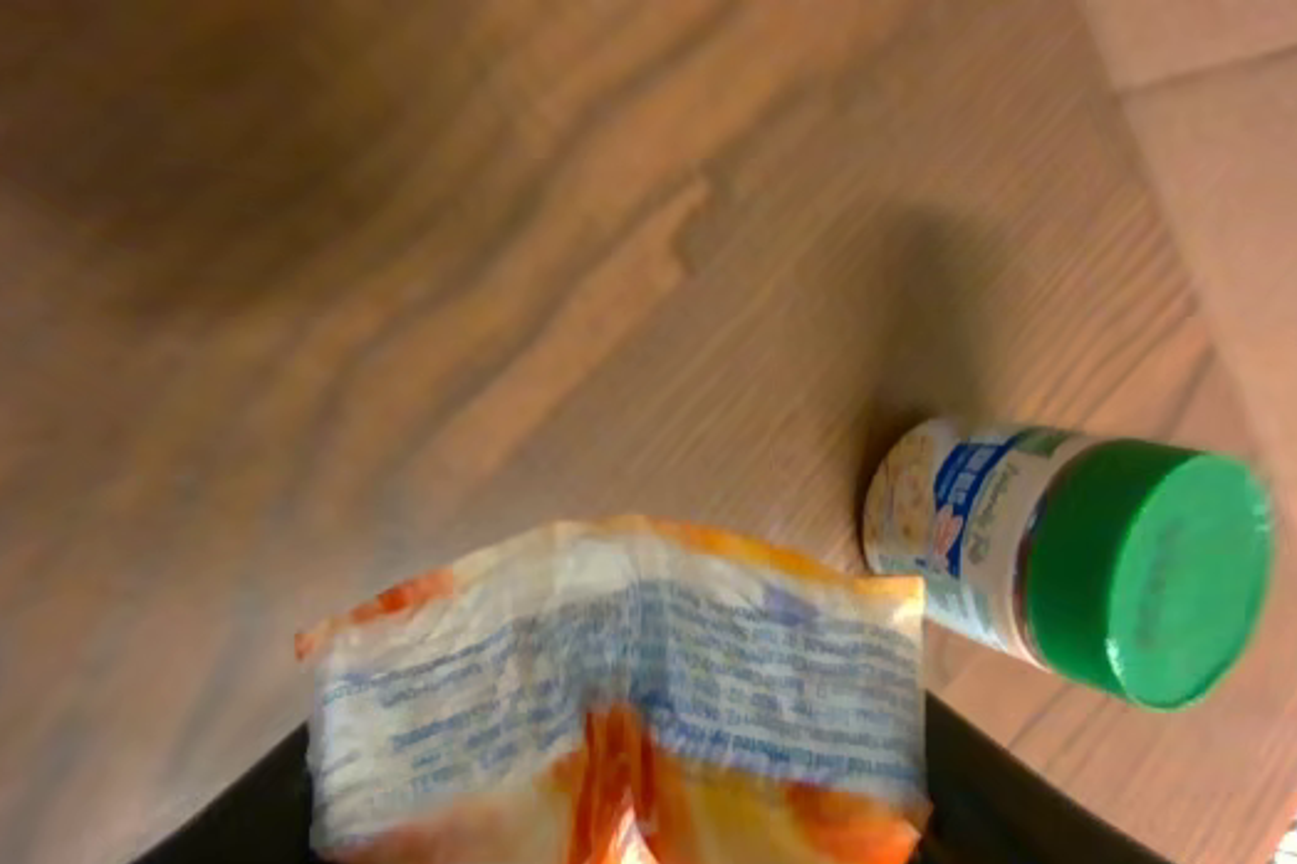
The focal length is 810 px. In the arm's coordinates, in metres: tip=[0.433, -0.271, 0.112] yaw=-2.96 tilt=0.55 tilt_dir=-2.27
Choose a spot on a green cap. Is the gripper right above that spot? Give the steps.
Green cap: at (1147, 573)
Spot straight below the gripper: (602, 737)
Offset right in the image ~ 0.166 m
Offset up in the image ~ -0.005 m, after correcting for the viewing angle (in raw pixels, the point is above the landing spot)
Image right, in the arm's axes = (cos(yaw), sin(yaw)) = (cos(-2.96), sin(-2.96)) = (-0.984, -0.181)
Image up, in the arm's axes = (-sin(yaw), cos(yaw)) = (0.181, -0.984)
Move = offset right * image right + offset up * image up = 0.166 * (-0.984, -0.181) + (-0.005) * (0.181, -0.984) = (-0.164, -0.025) m
New position = tip + move = (0.433, -0.271) + (-0.164, -0.025) = (0.269, -0.296) m
Distance to move = sqrt((-0.164)**2 + (-0.025)**2) = 0.166 m
Lined up (within 0.02 m)? 0.166 >= 0.02, so no
